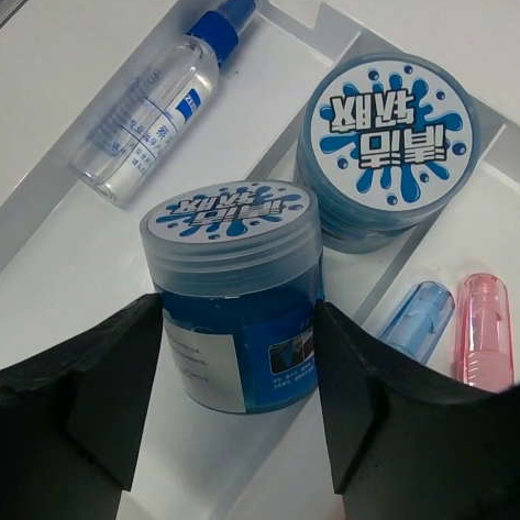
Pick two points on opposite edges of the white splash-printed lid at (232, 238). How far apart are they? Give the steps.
Real size ≈ 5.5 cm
Edge pixels: (146, 253), (319, 224)
Apparent size = √((319 - 146)² + (253 - 224)²) = 175 px
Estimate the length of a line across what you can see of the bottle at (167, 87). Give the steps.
Real size ≈ 3.1 cm
Edge pixels: (145, 70), (197, 110)
Apparent size = √((197 - 145)² + (110 - 70)²) = 66 px
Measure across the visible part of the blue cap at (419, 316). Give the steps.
Real size ≈ 2.3 cm
Edge pixels: (400, 306), (443, 330)
Apparent size = √((443 - 400)² + (330 - 306)²) = 49 px
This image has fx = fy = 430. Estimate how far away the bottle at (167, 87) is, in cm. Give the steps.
Depth = focal length · real size / apparent size = 430 · 3.1 / 66 = 20.2 cm
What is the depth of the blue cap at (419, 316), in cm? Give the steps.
Depth = focal length · real size / apparent size = 430 · 2.3 / 49 = 20.2 cm
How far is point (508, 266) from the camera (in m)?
0.214
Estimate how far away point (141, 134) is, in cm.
20.4
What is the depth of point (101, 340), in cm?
10.1
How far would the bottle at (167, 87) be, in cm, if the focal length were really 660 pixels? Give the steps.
Depth = focal length · real size / apparent size = 660 · 3.1 / 66 = 31.0 cm
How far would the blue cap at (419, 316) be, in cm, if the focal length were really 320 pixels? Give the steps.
Depth = focal length · real size / apparent size = 320 · 2.3 / 49 = 15.0 cm
